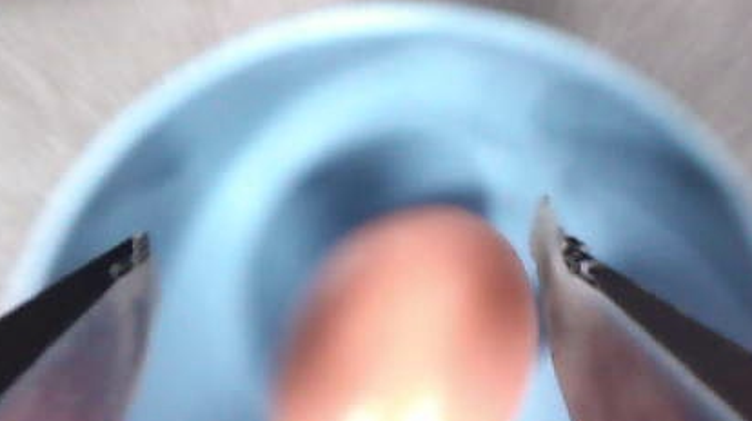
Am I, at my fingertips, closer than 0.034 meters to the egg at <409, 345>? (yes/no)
Yes.
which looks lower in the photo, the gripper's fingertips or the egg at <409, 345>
The egg at <409, 345>.
